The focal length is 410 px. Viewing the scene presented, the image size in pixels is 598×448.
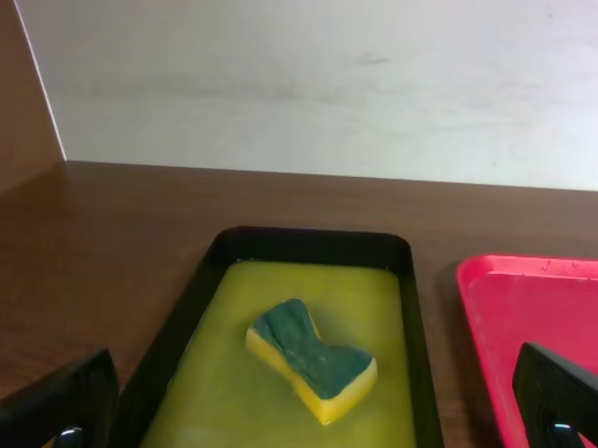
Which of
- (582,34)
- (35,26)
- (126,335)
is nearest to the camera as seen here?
(126,335)

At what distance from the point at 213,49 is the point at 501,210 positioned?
46.0 cm

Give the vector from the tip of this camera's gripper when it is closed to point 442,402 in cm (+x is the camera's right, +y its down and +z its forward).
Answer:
(9.8, 9.2, 18.3)

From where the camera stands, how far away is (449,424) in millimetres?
263

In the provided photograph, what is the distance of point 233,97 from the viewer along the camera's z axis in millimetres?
615

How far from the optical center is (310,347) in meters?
0.287

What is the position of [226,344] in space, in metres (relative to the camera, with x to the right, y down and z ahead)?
(-0.058, 0.096, 0.326)

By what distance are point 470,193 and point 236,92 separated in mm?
375

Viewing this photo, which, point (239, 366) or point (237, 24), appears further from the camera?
point (237, 24)

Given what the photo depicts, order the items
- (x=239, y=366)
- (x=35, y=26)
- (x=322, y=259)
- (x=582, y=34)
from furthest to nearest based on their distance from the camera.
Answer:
(x=35, y=26) > (x=582, y=34) > (x=322, y=259) > (x=239, y=366)

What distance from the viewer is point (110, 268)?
43.1 centimetres

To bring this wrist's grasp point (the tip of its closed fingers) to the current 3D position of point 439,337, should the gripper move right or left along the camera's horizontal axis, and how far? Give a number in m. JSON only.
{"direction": "right", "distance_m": 0.113}

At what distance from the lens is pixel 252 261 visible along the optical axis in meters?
0.425

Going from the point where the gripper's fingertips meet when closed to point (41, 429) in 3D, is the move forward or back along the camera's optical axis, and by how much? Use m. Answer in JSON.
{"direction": "back", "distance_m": 0.021}

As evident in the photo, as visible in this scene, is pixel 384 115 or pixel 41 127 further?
pixel 41 127

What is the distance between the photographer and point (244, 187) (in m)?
0.606

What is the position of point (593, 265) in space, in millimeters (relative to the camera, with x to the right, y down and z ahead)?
(297, 42, 390)

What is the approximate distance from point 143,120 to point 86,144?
128 mm

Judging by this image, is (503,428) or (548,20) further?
(548,20)

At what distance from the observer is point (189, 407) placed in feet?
0.908

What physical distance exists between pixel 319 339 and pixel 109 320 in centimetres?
19.2

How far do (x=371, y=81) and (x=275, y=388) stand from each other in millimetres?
435

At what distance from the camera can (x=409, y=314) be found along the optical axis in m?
0.332

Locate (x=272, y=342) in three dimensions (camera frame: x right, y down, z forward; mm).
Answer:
(-19, 88, 299)

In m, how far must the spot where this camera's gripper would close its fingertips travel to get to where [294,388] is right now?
0.210

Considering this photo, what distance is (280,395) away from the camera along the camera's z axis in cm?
28.3

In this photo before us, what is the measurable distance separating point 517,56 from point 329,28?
0.249m
